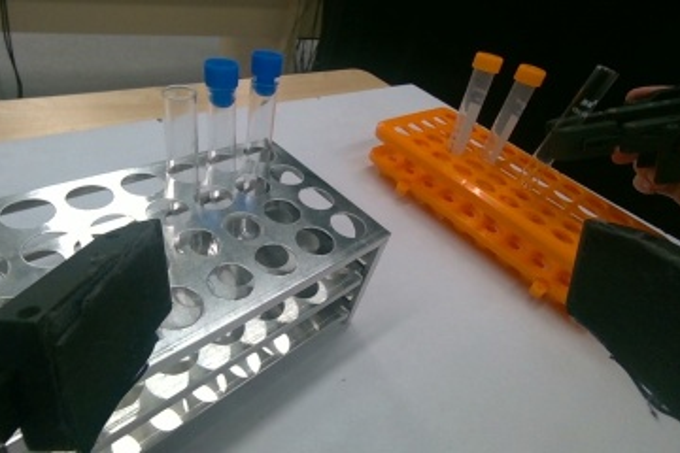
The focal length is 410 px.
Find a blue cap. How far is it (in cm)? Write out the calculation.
Pixel: (220, 68)
Endpoints: (221, 59), (221, 106)
Size in the image = 106 - 59 = 47 px
True size ~ 2.1 cm
Distance = focal length * true size / size in the image = 410 * 2.1 / 47 = 18.3 cm
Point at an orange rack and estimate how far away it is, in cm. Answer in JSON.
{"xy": [520, 219], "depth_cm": 30.5}
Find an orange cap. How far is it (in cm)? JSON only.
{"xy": [529, 74], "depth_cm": 31.6}
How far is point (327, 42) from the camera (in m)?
1.407
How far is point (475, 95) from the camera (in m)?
0.333
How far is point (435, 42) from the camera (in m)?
1.260
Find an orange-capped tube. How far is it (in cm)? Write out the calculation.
Pixel: (488, 63)
Endpoints: (451, 148), (491, 54)
Size in the image = sqrt((491 - 451)**2 + (148 - 54)**2) = 102 px
True size ~ 7.9 cm
Distance = focal length * true size / size in the image = 410 * 7.9 / 102 = 31.8 cm
